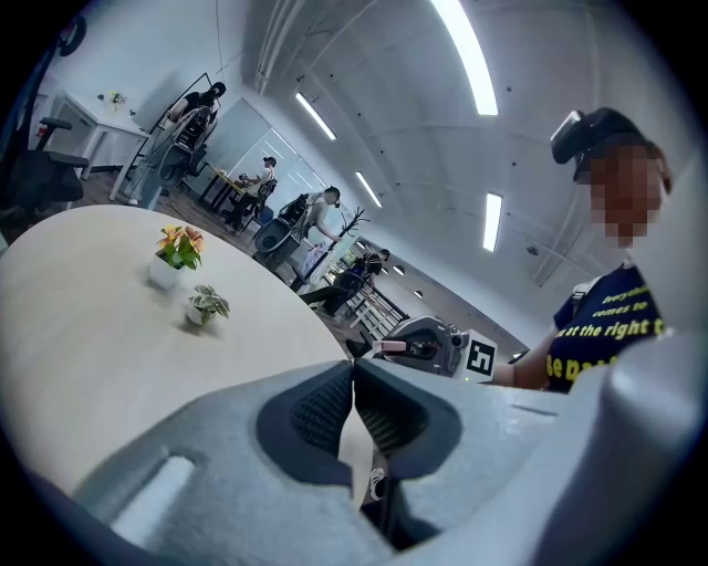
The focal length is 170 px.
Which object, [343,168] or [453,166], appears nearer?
[453,166]

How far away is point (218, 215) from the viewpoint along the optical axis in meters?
2.92

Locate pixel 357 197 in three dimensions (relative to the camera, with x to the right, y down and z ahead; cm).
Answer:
(15.9, -263.1, 509.9)

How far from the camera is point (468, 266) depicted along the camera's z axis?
11.975 feet

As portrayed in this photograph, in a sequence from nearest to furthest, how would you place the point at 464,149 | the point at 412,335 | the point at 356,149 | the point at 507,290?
the point at 412,335 → the point at 464,149 → the point at 507,290 → the point at 356,149

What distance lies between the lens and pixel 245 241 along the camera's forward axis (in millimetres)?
3013

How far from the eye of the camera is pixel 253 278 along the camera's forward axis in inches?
25.30

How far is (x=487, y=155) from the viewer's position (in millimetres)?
1835

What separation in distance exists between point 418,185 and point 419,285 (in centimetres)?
282.1

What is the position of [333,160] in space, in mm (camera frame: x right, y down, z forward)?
(-549, -3341, 4158)

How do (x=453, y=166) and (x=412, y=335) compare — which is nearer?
(x=412, y=335)

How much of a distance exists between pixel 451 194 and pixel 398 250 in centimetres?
216.1

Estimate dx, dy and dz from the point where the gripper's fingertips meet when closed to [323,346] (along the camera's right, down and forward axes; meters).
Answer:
(-0.121, 0.209, 0.501)

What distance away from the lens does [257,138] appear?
292.4cm

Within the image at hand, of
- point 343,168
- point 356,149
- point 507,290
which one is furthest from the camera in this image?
point 343,168

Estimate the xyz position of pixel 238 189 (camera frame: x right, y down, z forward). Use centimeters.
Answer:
(-250.0, -194.5, 298.2)

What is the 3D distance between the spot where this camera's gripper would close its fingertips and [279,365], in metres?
0.36

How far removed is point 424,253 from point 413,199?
1633 mm

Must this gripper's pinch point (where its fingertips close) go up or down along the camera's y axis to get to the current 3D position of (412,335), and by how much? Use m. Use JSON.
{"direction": "down", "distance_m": 0.039}

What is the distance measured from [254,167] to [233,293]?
437.3 centimetres

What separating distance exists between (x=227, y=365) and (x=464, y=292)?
14.115 feet

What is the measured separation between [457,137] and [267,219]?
4253 millimetres

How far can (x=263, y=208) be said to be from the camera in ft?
11.64

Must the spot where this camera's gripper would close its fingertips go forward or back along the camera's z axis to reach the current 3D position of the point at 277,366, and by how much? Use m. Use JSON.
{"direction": "forward", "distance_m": 0.250}

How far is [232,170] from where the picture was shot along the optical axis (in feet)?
9.81

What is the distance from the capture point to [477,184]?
2.45 metres

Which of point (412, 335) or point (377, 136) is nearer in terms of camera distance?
point (412, 335)
